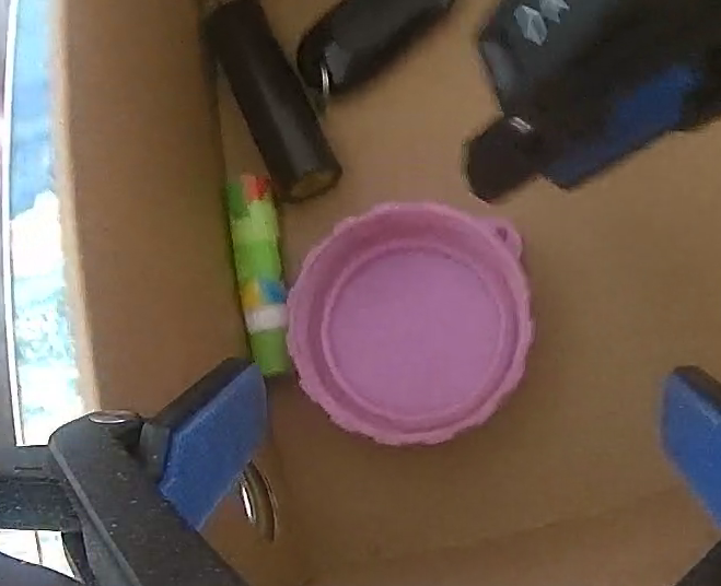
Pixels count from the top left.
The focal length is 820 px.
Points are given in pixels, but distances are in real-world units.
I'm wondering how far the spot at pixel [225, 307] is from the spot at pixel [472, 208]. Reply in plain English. The direct distance between the spot at pixel [472, 208] and the spot at pixel [225, 307] works out to 77 millimeters.
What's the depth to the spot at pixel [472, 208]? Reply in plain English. As far as I can tell, the spot at pixel [472, 208] is 237 millimeters from the camera.
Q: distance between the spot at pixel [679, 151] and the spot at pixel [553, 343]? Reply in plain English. The spot at pixel [553, 343] lies at a distance from the spot at pixel [679, 151] of about 70 millimeters.
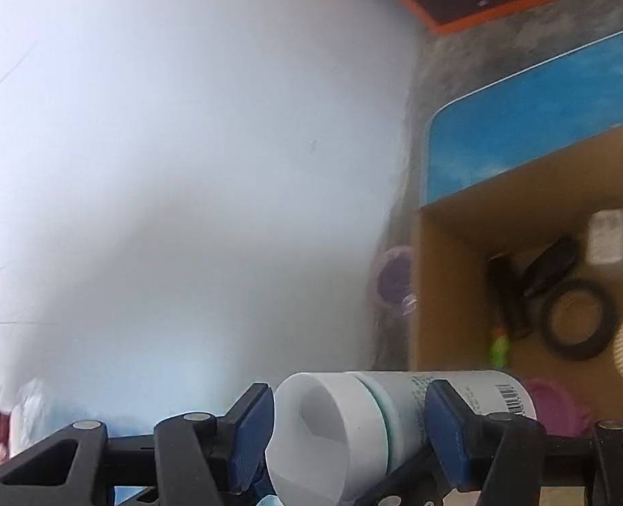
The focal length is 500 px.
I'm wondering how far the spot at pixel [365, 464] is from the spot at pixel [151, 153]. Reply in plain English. The direct distance between the spot at pixel [151, 153] and the spot at pixel [365, 464] works out to 828 millimeters.
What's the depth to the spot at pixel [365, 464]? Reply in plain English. As far as I can tell, the spot at pixel [365, 464] is 123 millimeters from the camera.
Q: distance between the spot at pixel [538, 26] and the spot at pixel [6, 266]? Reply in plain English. The spot at pixel [6, 266] lies at a distance from the spot at pixel [538, 26] of about 1284 millimeters.
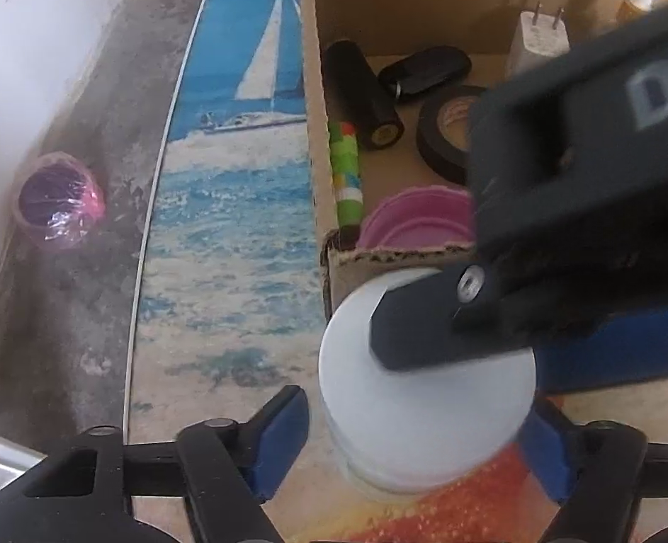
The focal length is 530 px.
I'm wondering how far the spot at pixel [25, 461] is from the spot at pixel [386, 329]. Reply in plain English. The direct distance between the spot at pixel [386, 329] and the spot at pixel [25, 461] works out to 527 millimeters.
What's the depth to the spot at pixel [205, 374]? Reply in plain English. As far as I can tell, the spot at pixel [205, 374] is 220 millimeters from the camera.
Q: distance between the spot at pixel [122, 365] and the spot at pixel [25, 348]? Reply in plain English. The spot at pixel [25, 348] lies at a distance from the spot at pixel [122, 365] of about 179 millimeters.
